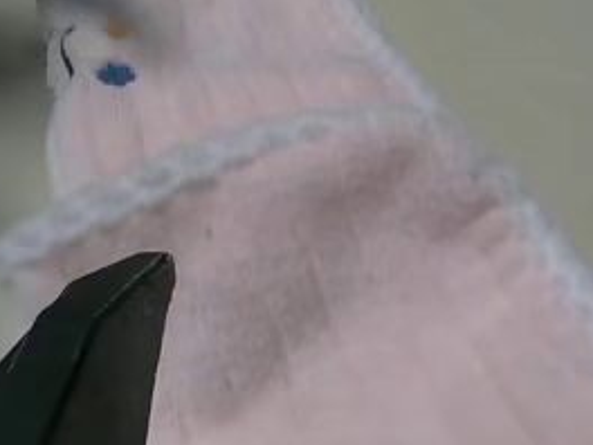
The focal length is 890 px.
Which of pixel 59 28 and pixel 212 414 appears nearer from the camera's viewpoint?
pixel 212 414

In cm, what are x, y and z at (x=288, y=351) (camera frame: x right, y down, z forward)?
(-0.2, 2.9, 20.2)

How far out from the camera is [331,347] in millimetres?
203

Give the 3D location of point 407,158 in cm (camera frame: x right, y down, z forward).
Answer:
(2.6, -1.5, 20.5)

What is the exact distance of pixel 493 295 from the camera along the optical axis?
8.19 inches

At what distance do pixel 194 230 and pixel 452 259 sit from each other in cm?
6.2

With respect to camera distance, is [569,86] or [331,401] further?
[569,86]

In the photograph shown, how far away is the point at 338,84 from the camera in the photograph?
27.5 cm

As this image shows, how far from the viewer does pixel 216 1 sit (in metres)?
0.316

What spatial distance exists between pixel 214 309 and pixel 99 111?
108mm

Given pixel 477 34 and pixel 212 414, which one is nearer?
pixel 212 414

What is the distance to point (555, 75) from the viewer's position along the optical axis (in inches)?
11.95

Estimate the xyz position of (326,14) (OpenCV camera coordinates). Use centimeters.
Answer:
(1.1, -7.1, 30.3)

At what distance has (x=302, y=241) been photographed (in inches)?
7.93

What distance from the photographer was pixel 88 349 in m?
0.098

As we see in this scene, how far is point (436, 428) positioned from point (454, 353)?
0.060ft

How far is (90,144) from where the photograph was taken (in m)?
0.269

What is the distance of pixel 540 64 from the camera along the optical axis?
1.013 feet

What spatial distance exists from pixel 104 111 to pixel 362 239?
0.372ft

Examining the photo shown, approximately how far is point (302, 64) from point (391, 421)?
0.435ft
